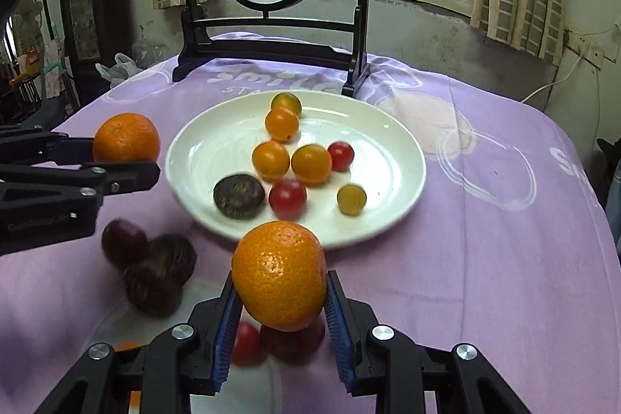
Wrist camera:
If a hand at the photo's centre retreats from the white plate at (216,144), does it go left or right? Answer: Right
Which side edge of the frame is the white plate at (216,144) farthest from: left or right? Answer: Right
